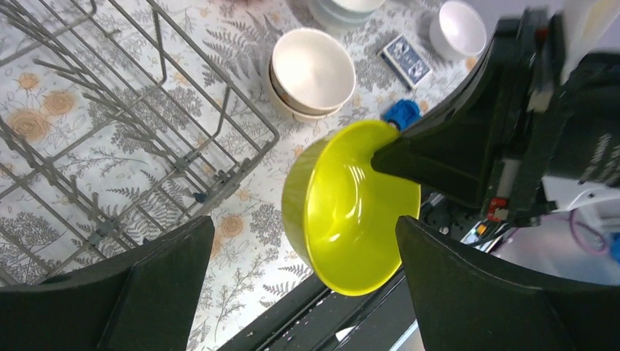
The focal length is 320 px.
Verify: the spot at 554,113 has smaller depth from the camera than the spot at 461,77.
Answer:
Yes
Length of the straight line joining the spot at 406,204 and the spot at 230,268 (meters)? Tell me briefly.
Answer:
Roughly 0.253 m.
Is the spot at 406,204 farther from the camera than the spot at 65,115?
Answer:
No
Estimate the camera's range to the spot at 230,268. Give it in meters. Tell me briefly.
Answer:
Looks like 0.397 m.
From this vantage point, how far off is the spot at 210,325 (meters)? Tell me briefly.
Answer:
0.375 m or so.
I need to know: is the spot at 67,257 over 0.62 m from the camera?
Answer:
No
